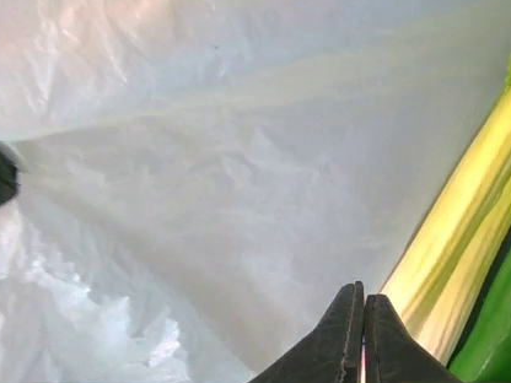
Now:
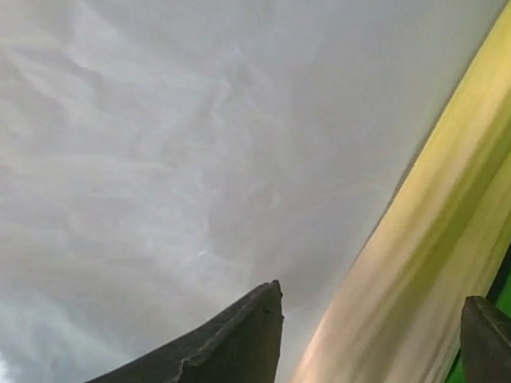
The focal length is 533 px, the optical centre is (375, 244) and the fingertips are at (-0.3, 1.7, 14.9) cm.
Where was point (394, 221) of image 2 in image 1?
[409, 263]
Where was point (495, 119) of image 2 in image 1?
[471, 202]
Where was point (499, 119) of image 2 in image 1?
[474, 203]
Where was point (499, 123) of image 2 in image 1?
[474, 205]
